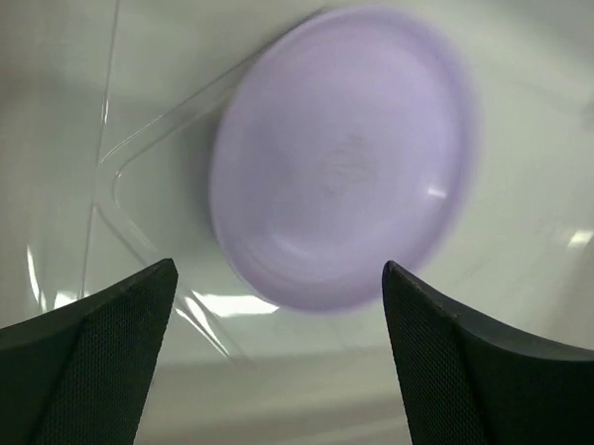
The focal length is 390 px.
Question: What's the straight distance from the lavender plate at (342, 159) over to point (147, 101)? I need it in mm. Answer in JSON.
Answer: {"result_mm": 132}

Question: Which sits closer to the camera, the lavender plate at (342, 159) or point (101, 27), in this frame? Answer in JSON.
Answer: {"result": "point (101, 27)"}

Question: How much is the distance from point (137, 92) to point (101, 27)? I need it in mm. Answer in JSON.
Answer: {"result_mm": 33}

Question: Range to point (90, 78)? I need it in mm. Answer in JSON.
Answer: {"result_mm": 192}

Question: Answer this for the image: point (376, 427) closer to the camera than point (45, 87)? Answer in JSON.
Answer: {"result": false}

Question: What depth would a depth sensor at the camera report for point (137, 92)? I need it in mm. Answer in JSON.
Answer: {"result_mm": 205}

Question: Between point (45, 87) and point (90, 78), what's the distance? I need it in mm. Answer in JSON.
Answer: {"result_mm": 21}

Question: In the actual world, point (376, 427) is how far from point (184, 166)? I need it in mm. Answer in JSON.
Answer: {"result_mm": 275}

